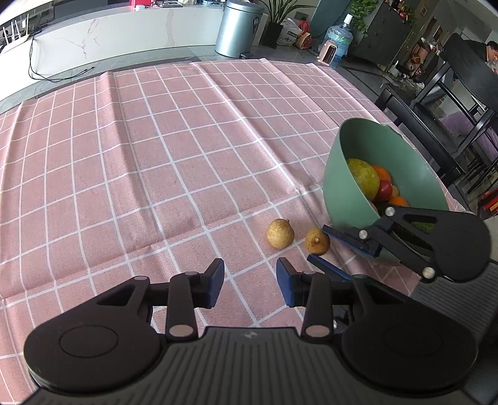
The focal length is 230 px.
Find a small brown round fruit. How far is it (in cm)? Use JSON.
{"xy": [279, 234], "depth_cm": 21.0}
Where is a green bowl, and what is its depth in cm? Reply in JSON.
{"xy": [369, 141], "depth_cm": 28.9}
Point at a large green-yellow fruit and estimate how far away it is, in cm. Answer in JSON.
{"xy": [365, 176], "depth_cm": 23.2}
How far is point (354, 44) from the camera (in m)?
1.97
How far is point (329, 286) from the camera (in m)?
0.09
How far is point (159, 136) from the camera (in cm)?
26.0
